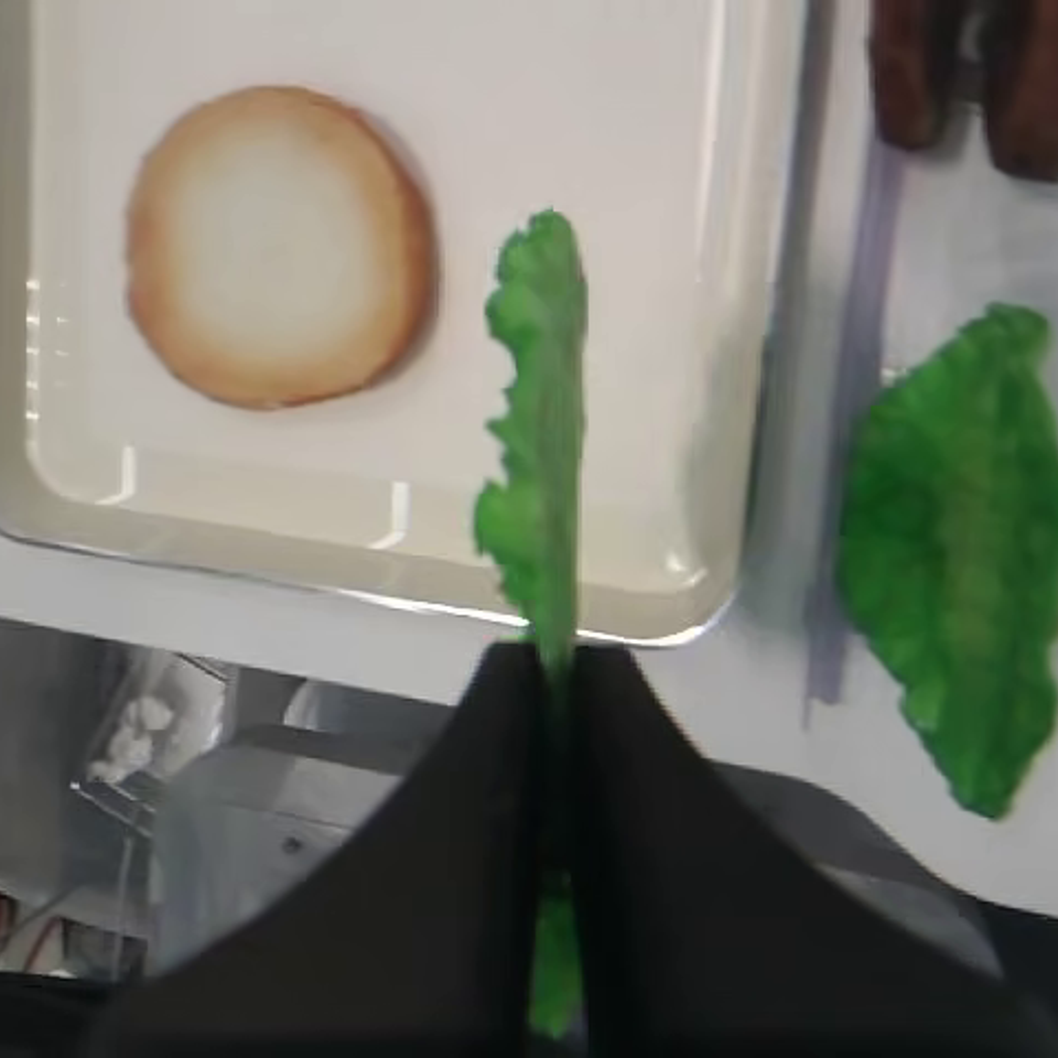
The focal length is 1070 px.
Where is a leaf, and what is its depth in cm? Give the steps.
Position in the image: (957, 508)
Edge pixels: (937, 766), (974, 322)
Span in pixels = sqrt((974 - 937)**2 + (766 - 322)**2) = 446 px
Physical span ~ 10.1 cm
Depth = focal length * physical span / span in pixels = 1070 * 10.1 / 446 = 24.2 cm
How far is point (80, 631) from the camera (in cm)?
37.6
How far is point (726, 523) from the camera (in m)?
0.315
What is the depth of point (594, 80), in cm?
31.2
